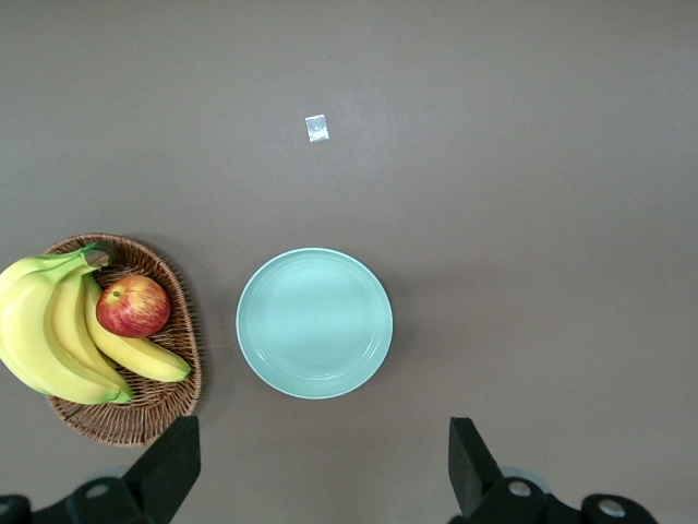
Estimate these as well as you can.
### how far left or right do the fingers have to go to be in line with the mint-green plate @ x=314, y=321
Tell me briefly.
Roughly 0.04 metres to the left.

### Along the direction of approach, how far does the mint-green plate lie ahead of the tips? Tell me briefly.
Still 0.39 metres.

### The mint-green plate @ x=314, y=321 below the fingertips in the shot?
No.

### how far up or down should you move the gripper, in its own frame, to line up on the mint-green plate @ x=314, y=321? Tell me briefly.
Move 0.04 metres down.

